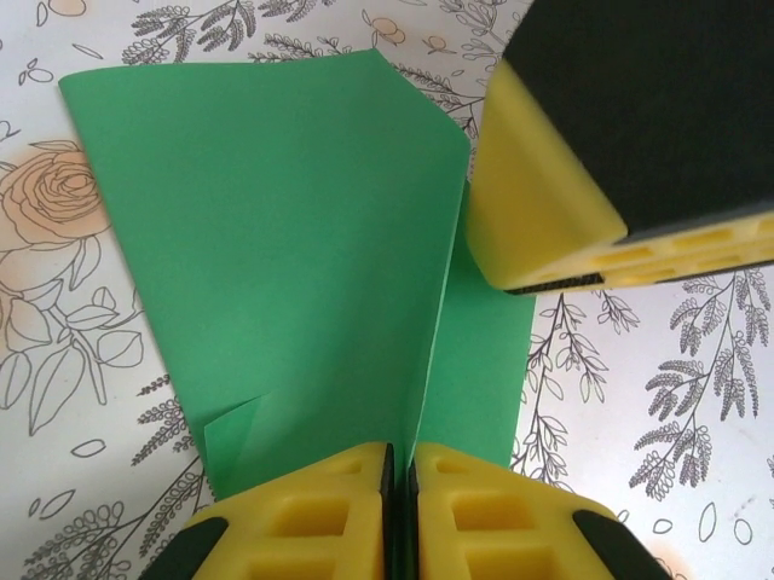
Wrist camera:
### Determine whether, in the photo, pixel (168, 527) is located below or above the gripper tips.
Pixel (168, 527) appears below the gripper tips in the photo.

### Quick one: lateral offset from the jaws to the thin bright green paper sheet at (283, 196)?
Should be 3.1 cm left.

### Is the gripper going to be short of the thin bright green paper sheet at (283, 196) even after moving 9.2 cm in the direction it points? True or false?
False.

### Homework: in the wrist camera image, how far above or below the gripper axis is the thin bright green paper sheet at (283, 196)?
Nudge it 3.9 cm up.

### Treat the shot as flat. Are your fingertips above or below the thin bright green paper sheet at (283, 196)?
In the shot, the fingertips are below the thin bright green paper sheet at (283, 196).

